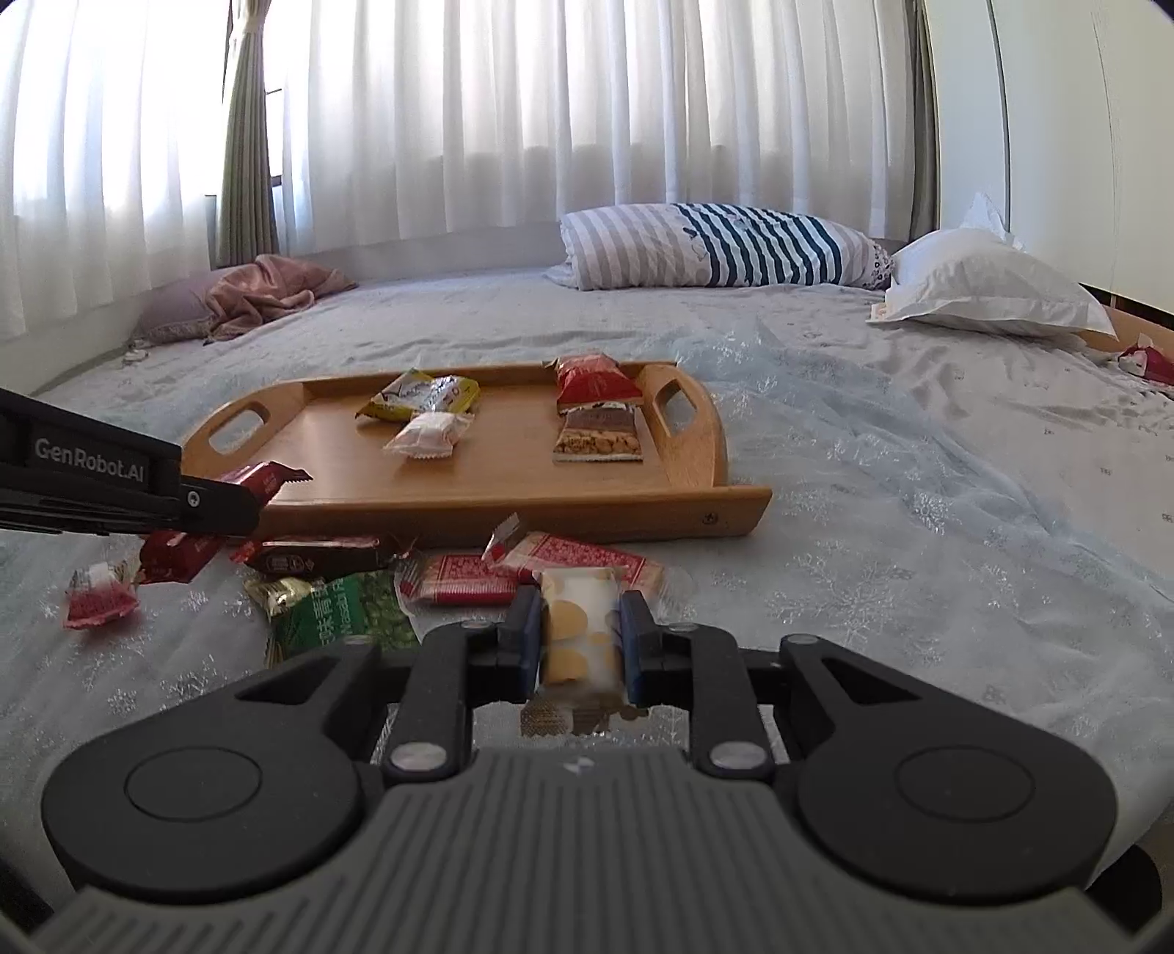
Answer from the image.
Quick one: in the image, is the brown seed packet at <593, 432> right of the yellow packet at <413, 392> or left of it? right
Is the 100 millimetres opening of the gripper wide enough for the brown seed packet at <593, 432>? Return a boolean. true
